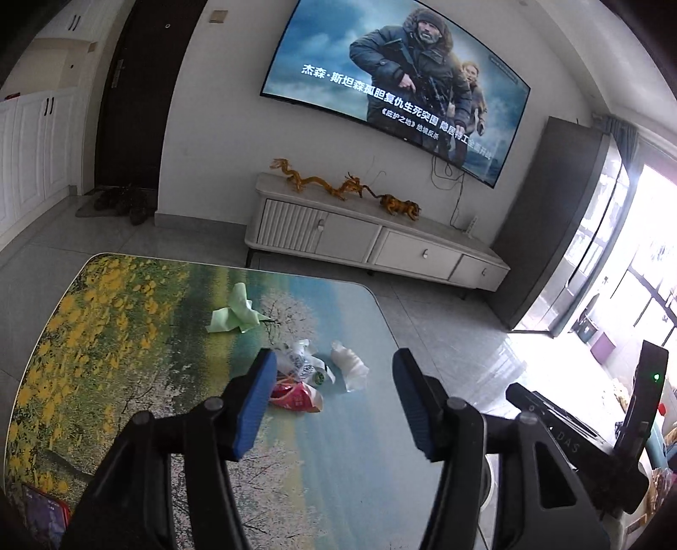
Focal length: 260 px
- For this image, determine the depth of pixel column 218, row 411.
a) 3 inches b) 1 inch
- a
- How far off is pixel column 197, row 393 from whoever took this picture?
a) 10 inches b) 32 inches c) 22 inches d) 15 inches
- a
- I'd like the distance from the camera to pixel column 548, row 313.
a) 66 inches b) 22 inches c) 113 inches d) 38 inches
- a
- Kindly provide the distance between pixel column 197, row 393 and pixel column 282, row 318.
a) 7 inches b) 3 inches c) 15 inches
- a
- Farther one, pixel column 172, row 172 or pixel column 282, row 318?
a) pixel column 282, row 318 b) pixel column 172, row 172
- b
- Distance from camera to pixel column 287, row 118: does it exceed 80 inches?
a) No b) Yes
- a
